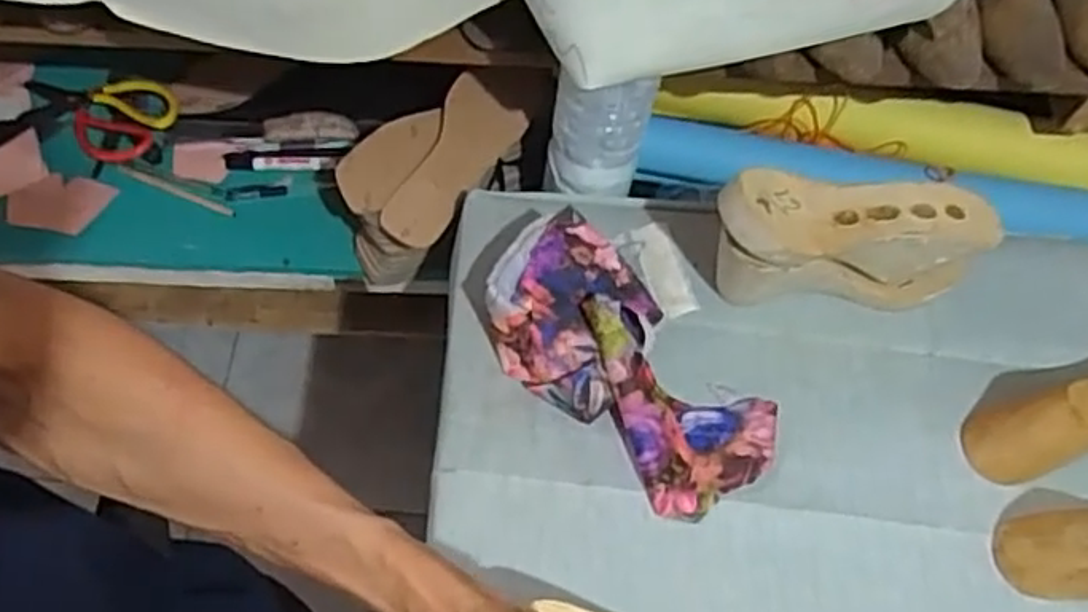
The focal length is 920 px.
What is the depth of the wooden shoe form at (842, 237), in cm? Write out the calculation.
Opposite edges: (720, 234), (1001, 241)
Physical size ≈ 22.8 cm
Apparent size = √((1001 - 720)² + (241 - 234)²) = 281 px
Depth = focal length · physical size / apparent size = 920 · 22.8 / 281 = 74.6 cm
